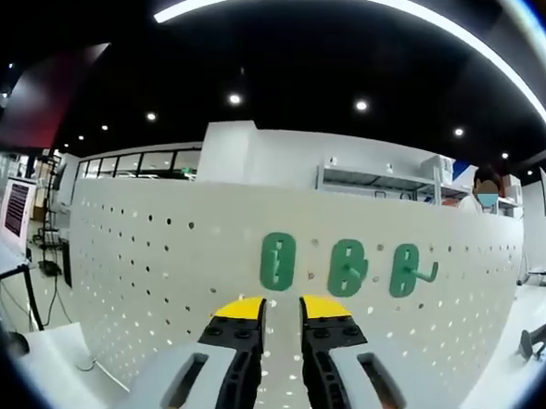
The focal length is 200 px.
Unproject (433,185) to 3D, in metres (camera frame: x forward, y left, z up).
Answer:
(1.819, -1.974, 0.249)

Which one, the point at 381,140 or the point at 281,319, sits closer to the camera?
the point at 281,319

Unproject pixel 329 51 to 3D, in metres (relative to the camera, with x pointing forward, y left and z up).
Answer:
(1.621, -0.602, 1.708)

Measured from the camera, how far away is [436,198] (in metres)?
1.726

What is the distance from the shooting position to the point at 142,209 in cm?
17.0

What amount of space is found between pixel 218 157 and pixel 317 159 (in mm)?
1384

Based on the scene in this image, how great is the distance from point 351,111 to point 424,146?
4.829 feet

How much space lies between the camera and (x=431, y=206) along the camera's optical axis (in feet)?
0.416

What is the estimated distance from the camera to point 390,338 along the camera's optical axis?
4.56 inches

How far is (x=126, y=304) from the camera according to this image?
16.0 cm

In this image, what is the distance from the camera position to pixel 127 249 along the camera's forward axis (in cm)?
16.7

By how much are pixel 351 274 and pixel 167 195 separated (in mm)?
173

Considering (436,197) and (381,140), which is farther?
(381,140)

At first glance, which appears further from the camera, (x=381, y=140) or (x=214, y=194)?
(x=381, y=140)

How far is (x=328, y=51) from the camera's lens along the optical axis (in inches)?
63.89

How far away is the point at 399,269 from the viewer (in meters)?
0.125

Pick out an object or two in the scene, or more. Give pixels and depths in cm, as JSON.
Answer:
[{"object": "white upright pegboard", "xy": [149, 255], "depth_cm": 16.1}]

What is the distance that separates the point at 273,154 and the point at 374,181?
4.668 feet
